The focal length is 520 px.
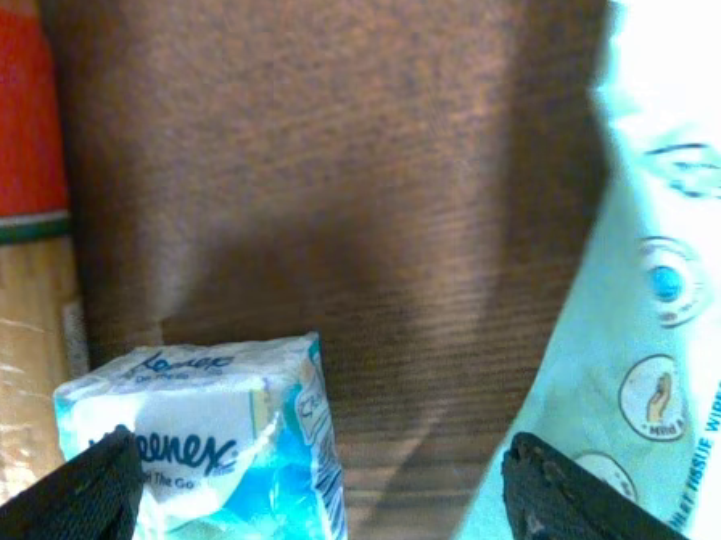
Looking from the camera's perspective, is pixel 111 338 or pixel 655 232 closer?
pixel 655 232

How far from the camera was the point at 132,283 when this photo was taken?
0.417 ft

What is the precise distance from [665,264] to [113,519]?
104 millimetres

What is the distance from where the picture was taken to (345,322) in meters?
0.12

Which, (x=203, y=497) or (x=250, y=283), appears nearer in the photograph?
(x=203, y=497)

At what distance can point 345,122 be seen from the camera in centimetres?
11.1

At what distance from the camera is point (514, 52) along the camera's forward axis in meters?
0.10

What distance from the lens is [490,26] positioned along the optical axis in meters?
0.10

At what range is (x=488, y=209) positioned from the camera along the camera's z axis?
10.9cm

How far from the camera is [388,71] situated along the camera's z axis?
0.351ft

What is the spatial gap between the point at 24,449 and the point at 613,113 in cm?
14.0

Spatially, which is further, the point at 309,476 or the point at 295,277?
the point at 295,277

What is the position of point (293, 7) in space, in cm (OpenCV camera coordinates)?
(-1.4, -5.5, 10.8)

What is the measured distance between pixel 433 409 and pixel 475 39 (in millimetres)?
78

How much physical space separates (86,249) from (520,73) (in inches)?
4.27

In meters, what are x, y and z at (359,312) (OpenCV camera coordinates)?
(0.000, 0.010, 0.118)

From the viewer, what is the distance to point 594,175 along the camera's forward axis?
104 millimetres

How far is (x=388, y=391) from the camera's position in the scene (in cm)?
12.0

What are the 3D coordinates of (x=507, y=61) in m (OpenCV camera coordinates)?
(0.028, -0.040, 0.103)

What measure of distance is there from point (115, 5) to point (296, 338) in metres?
0.09
